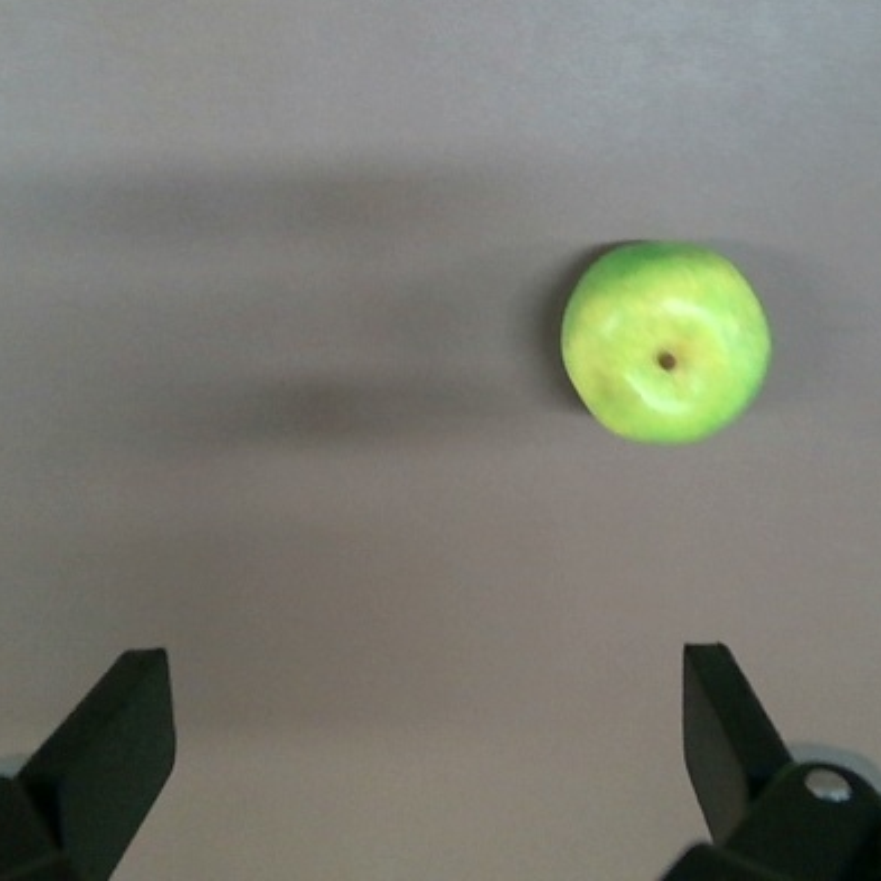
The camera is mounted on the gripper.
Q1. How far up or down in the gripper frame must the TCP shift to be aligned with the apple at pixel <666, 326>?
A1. Shift 4.9 centimetres up.

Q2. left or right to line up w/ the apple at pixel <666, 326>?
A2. Pretty sure it's right.

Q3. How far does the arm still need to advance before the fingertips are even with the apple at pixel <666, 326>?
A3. 16.5 centimetres from the fingertips.

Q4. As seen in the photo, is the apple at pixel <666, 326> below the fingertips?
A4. No.

